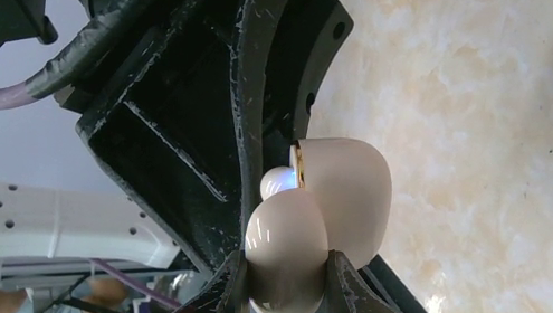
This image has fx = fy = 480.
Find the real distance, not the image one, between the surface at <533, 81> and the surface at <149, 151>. 213 millimetres.
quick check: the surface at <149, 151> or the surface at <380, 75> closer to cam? The surface at <149, 151>.
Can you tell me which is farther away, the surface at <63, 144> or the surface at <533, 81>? The surface at <63, 144>.
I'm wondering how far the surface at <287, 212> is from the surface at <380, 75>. 314 millimetres.
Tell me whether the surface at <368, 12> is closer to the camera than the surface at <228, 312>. No.
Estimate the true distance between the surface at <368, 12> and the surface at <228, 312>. 387 millimetres.
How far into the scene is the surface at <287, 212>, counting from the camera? 124 millimetres.
